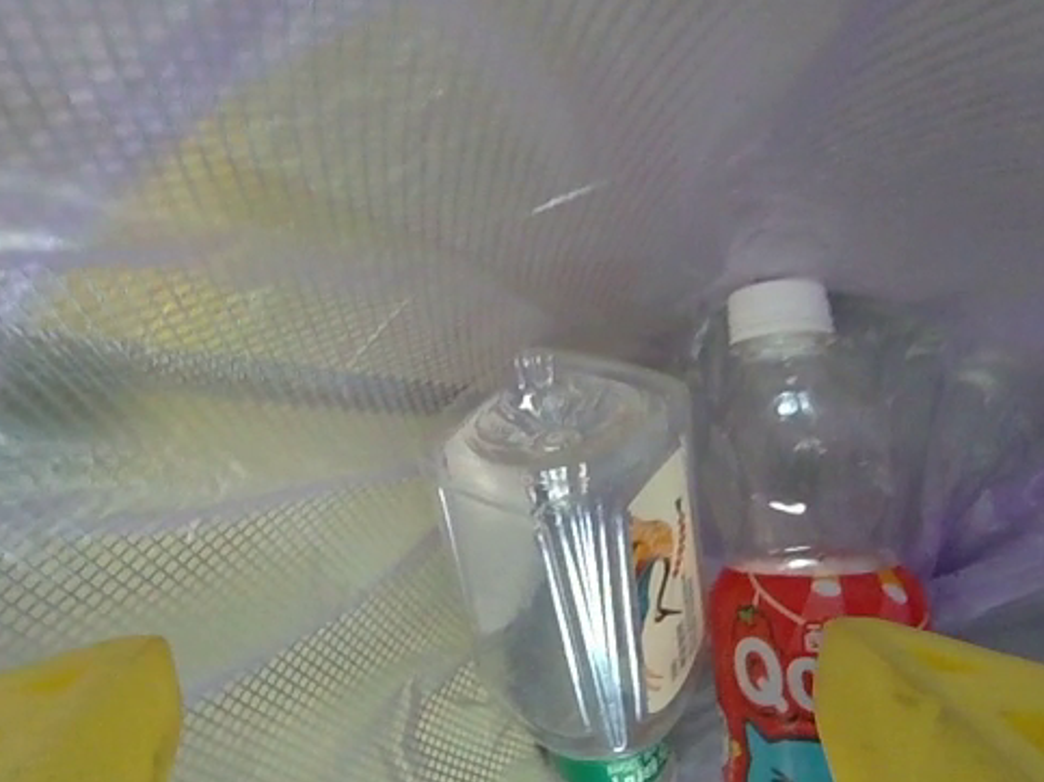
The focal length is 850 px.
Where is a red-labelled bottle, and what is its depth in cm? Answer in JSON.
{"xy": [811, 521], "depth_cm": 24.3}
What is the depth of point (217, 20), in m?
0.10
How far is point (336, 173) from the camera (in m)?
0.13
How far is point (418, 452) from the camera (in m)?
0.24
